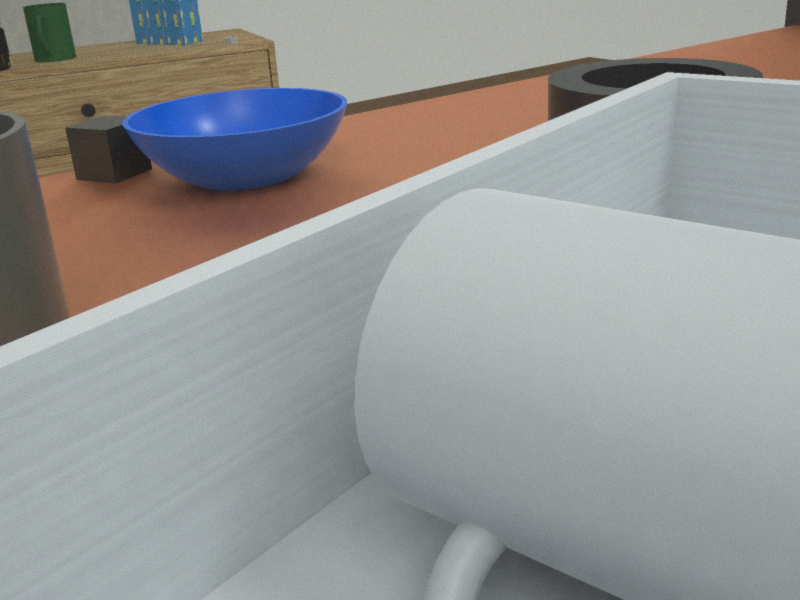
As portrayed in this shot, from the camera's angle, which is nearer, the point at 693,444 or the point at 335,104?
the point at 693,444

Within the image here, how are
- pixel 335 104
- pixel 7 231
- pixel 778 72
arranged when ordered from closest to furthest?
pixel 7 231 < pixel 335 104 < pixel 778 72

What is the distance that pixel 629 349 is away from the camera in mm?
143

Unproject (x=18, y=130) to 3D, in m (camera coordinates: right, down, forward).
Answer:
(-0.115, -0.051, 0.270)

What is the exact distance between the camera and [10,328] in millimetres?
269

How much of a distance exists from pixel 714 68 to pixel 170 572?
0.421 metres

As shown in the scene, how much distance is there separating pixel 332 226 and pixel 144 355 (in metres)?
0.055

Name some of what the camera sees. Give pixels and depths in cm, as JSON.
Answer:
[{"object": "block", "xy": [105, 151], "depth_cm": 52.6}]

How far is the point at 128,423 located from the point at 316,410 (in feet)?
0.177

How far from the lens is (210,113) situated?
22.26 inches

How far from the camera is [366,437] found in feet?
0.583

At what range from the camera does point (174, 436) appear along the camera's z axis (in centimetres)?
18.3

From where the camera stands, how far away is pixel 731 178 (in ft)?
1.119

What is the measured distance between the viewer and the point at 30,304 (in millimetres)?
275

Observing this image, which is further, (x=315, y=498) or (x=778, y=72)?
(x=778, y=72)

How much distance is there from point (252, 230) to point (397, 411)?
0.284m

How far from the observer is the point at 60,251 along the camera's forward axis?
0.428 m

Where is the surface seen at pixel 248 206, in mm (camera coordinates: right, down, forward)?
(-81, -50, 475)
